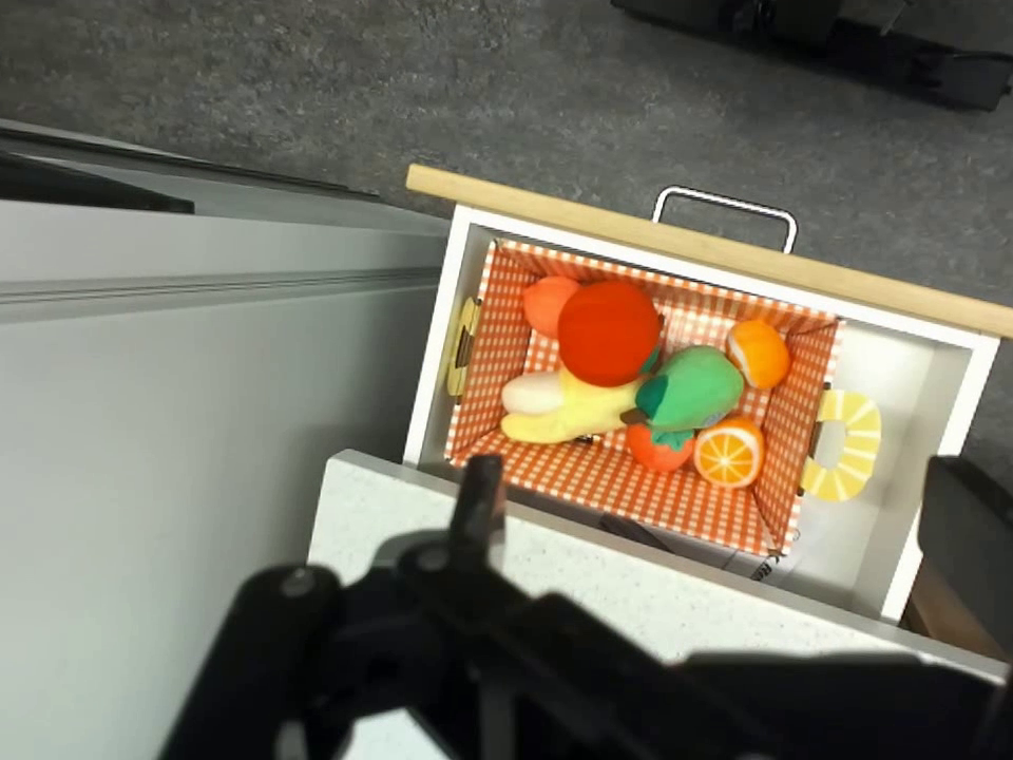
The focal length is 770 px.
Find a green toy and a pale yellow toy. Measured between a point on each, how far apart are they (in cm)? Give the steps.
Green toy: at (693, 388), depth ≈ 58.8 cm
Pale yellow toy: at (569, 405), depth ≈ 62.6 cm
Gap in the image plane ≈ 9.5 cm
Depth gap = 62.6 − 58.8 = 3.8 cm
Straight-line distance = √(gap in the image plane² + depth gap²) = √(9.5² + 3.8²) = 10.2 cm
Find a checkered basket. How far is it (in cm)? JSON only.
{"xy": [788, 433], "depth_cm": 58.5}
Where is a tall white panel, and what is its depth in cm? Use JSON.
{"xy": [146, 443], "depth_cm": 48.5}
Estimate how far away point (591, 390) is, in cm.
62.2
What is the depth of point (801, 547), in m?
0.649
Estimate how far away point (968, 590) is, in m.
0.140
